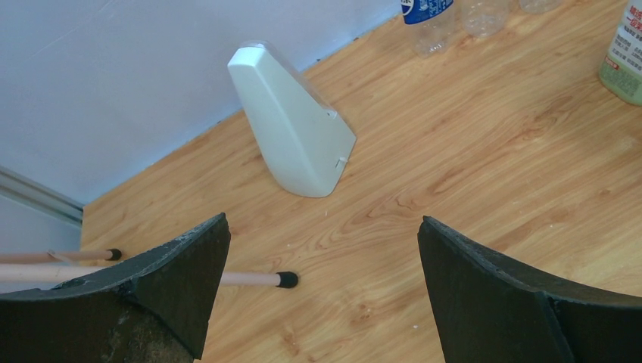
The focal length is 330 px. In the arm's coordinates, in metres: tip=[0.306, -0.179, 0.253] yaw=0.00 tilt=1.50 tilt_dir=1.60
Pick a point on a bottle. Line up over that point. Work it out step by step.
Bottle: pixel (428, 20)
Going straight down, the gripper lands at: (408, 326)
Gap right in the picture ~ 0.095 m
Gap up in the picture ~ 0.385 m
Picture right, in the arm's axes = (cos(yaw), sin(yaw)) = (cos(0.00), sin(0.00)) = (1.000, 0.000)
Picture up, in the arm's axes = (-sin(yaw), cos(yaw)) = (0.000, 1.000)
Move = gap right * picture right + gap up * picture up = 0.095 * (1.000, 0.000) + 0.385 * (0.000, 1.000) = (0.095, 0.385) m
New position = tip + move = (0.306, -0.179) + (0.095, 0.385) = (0.401, 0.206) m
Distance to move = sqrt(0.095**2 + 0.385**2) = 0.397 m
Already lined up (within 0.02 m)? 0.397 >= 0.02, so no
